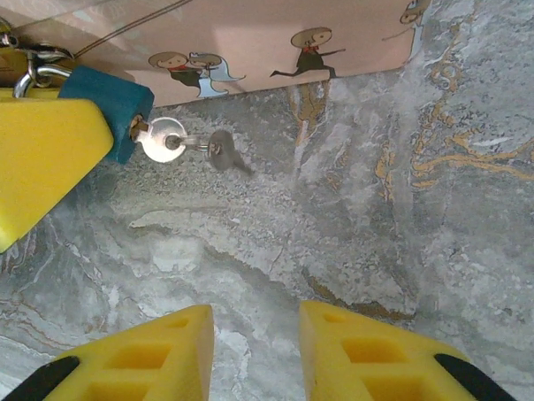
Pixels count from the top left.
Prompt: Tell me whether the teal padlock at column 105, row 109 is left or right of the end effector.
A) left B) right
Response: A) left

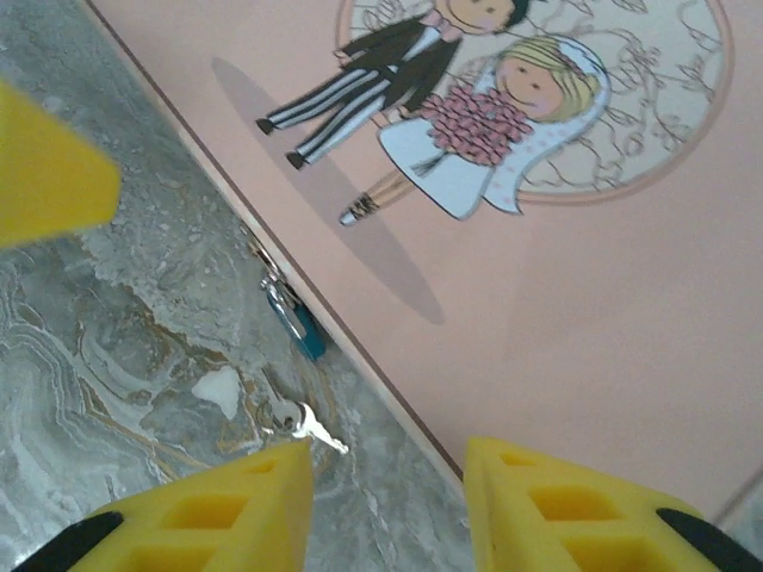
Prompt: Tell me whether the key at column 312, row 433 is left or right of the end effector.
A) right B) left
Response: B) left

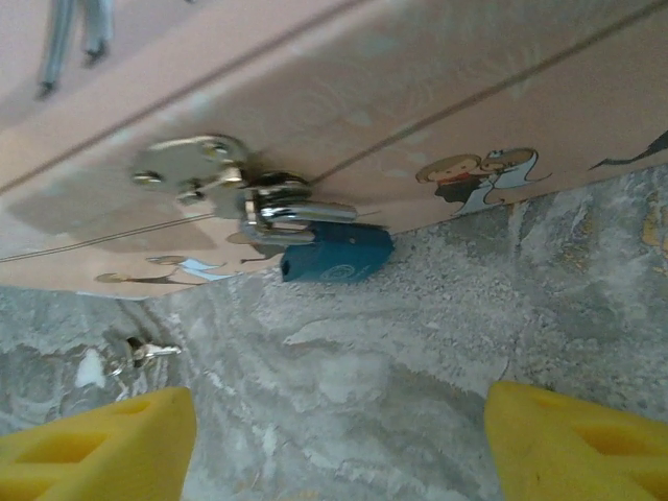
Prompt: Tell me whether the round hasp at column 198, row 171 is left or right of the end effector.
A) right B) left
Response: B) left

